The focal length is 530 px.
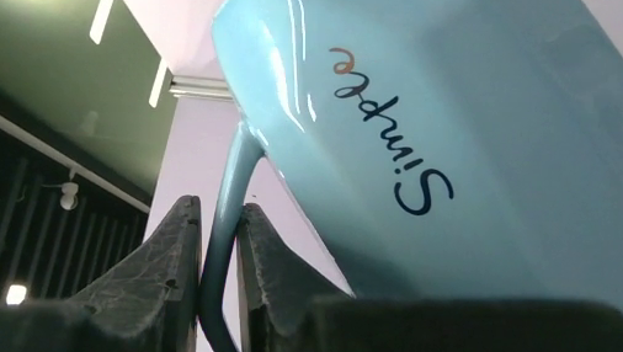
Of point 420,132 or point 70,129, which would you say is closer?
point 420,132

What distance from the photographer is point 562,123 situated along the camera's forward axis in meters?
0.10

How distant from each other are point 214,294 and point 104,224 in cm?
308.3

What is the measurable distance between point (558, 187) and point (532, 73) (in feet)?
0.07

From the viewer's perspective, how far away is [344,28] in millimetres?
100

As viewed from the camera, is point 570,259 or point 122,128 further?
point 122,128

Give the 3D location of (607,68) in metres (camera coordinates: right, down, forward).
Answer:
(0.055, -0.021, 0.109)

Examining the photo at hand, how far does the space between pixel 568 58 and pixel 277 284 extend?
6.9 centimetres

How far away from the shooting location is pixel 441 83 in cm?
10.0

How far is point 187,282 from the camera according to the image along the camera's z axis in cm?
9.6

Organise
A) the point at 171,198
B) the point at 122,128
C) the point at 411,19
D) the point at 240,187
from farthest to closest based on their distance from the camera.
the point at 122,128, the point at 171,198, the point at 240,187, the point at 411,19

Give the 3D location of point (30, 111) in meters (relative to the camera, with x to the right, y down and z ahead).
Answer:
(-1.130, -0.258, 1.991)

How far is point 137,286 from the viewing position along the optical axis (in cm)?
8.4

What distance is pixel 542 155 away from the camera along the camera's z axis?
10.2 cm

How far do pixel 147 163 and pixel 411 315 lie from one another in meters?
2.62

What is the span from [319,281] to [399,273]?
23 millimetres

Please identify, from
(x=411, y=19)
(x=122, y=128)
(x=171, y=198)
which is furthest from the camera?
(x=122, y=128)

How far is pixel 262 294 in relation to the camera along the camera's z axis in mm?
84

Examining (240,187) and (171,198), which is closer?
(240,187)

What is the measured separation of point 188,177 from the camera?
951mm

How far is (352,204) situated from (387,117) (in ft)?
0.06

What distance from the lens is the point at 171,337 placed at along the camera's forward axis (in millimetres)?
74

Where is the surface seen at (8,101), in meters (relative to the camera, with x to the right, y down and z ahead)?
(-1.160, -0.283, 1.877)
